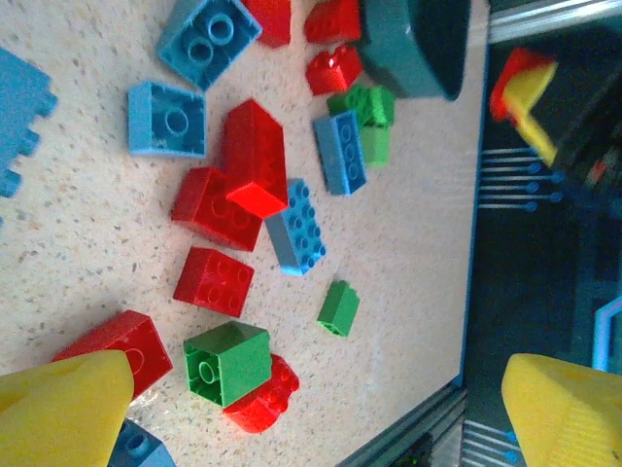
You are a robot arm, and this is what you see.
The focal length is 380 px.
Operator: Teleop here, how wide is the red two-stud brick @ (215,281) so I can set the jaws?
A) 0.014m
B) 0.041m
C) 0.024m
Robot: B
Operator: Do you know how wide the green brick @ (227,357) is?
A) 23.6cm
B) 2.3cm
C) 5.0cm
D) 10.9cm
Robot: C
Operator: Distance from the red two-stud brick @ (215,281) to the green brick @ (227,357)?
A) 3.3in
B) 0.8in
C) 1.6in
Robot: C
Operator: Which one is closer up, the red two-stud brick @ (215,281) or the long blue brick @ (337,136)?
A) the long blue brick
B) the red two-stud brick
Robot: B
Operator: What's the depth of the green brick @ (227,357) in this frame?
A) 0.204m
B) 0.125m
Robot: A
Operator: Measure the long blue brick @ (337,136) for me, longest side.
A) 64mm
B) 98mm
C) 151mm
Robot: A
